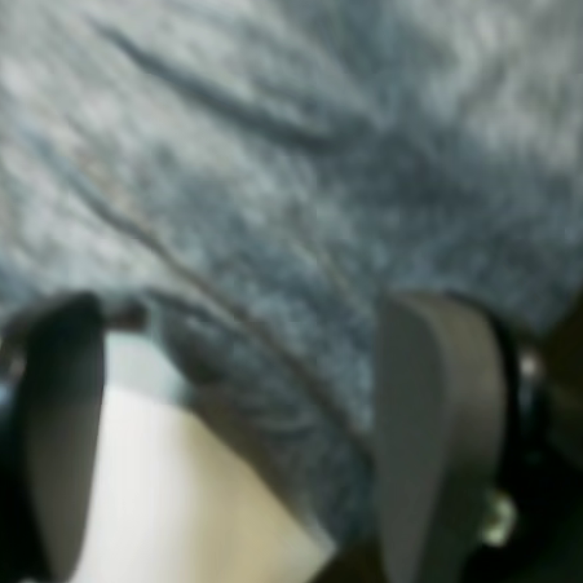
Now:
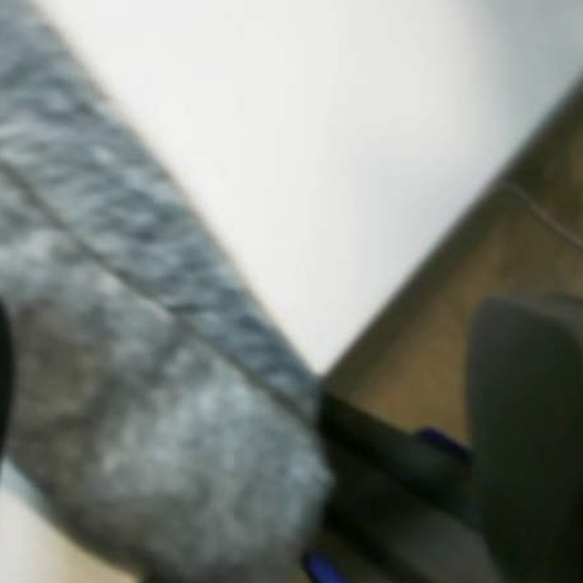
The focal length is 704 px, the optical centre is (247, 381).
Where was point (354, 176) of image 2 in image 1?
[188, 561]
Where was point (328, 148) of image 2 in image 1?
[155, 532]
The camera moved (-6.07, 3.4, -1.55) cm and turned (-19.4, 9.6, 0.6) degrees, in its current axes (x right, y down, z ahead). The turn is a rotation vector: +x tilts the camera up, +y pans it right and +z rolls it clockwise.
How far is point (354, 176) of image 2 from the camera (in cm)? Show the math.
In image 1: (188, 561)
Lens distortion: small
Without the rotation = (188, 561) rotated by (19.4, -9.6, -0.6) degrees = (69, 321)
Parallax in x = 69 − 354 = -285 px
Pixels from centre = 69 − 247 = -178 px
Depth = (focal length × move right − pixels from centre × move ahead) / parallax = (704 × (-6.07) − (-178) × (-1.55)) / (-285) = (-4273.28 − 275.9) / (-285) = -4549.18 / (-285) = 16.0 cm
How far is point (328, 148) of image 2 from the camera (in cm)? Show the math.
In image 1: (155, 532)
Lens distortion: small
Without the rotation = (155, 532) rotated by (19.4, -9.6, -0.6) degrees = (33, 293)
Parallax in x = 33 − 328 = -295 px
Pixels from centre = 33 − 247 = -214 px
Depth = (focal length × move right − pixels from centre × move ahead) / parallax = (704 × (-6.07) − (-214) × (-1.55)) / (-295) = (-4273.28 − 331.7) / (-295) = -4604.98 / (-295) = 15.6 cm
